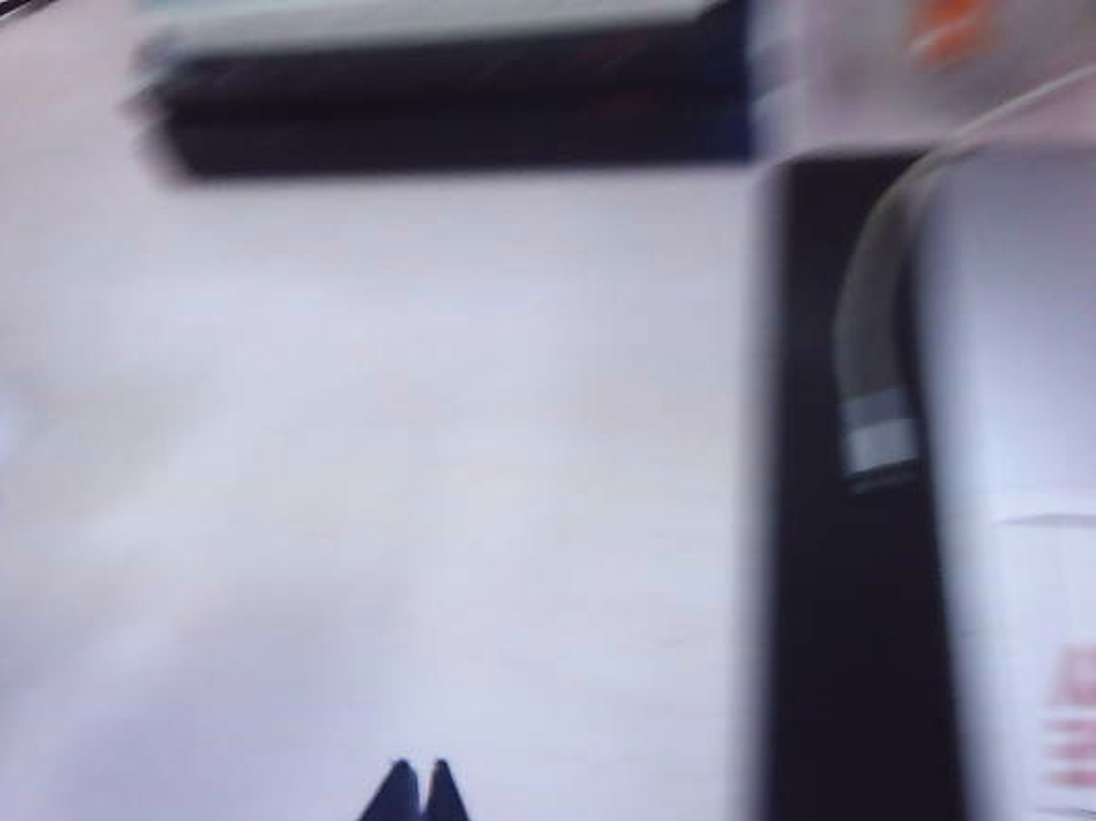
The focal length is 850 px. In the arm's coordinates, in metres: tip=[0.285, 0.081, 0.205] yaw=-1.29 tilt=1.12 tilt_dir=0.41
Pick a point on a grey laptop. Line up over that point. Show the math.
Grey laptop: pixel (1022, 507)
Spot straight below the gripper: below the picture
Offset right in the picture ≈ 0.116 m
Offset up in the picture ≈ 0.097 m
Picture right, in the arm's axes = (cos(yaw), sin(yaw)) = (cos(-1.29), sin(-1.29)) = (0.277, -0.961)
Picture up, in the arm's axes = (-sin(yaw), cos(yaw)) = (0.961, 0.277)
Move = offset right · picture right + offset up · picture up = 0.116 · (0.277, -0.961) + 0.097 · (0.961, 0.277) = (0.125, -0.085) m
Target = tip + move = (0.285, 0.081) + (0.125, -0.085) = (0.410, -0.004) m
Distance to move = √(0.125² + (-0.085)²) = 0.151 m
Lined up already (within 0.02 m)? 0.151 ≥ 0.02, so no
